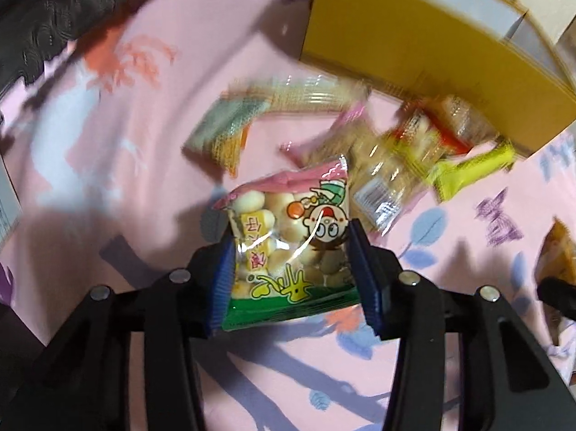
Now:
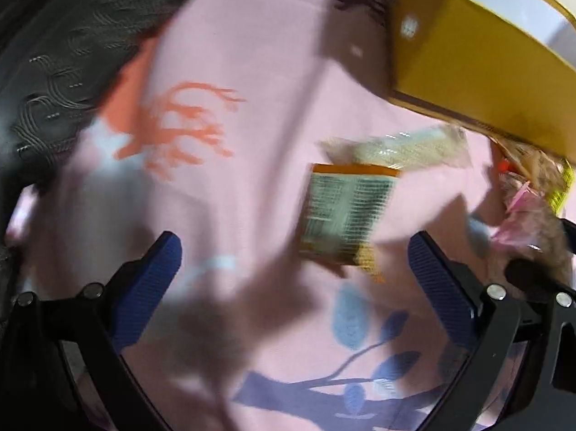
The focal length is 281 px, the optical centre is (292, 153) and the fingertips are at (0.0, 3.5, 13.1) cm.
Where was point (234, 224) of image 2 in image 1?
[146, 127]
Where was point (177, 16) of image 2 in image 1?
out of view
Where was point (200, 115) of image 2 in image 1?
[145, 57]
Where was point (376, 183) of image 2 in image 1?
[251, 102]
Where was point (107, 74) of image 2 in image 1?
[89, 23]
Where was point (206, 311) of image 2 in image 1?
[103, 175]
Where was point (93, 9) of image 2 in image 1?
out of view
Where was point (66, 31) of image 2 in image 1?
out of view
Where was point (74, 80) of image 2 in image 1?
[68, 21]
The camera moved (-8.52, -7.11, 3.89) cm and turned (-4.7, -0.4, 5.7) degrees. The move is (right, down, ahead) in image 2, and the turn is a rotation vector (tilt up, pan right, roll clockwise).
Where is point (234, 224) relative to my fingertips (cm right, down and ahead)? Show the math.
Same point in image 1: (146, 127)
Lens distortion: significant, but it mostly cancels in the depth
Corrected for the turn = (146, 127) rotated by (4.7, 0.4, -5.7) degrees = (144, 118)
Disparity in y = 118 - 224 = -106 px
Pixels from centre = 118 - 153 = -35 px
Depth = (focal length × move down - pixels from centre × move ahead) / disparity = (281 × (-7.11) - (-35) × 3.89) / (-106) = (-1997.91 - (-136.15)) / (-106) = -1861.76 / (-106) = 17.6 cm
Right of the camera ≈ -3.8 cm
Down from the camera ≈ 4.6 cm
Offset = (right, down, depth) - fingertips = (-3.8, 4.6, 17.6) - (0.0, 3.5, 13.1) = (-3.8, 1.1, 4.5) cm
Is that point where the fingertips would close? no
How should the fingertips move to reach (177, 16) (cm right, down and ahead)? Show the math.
Same point in image 1: out of view, so can't triangulate
Estimated depth ≈ 23.1 cm
Right of the camera ≈ -11.2 cm
Down from the camera ≈ -13.3 cm
Offset = (right, down, depth) - fingertips = (-11.2, -13.3, 23.1) - (0.0, 3.5, 13.1) = (-11.2, -16.8, 10.0) cm
Is that point where the fingertips would close? no
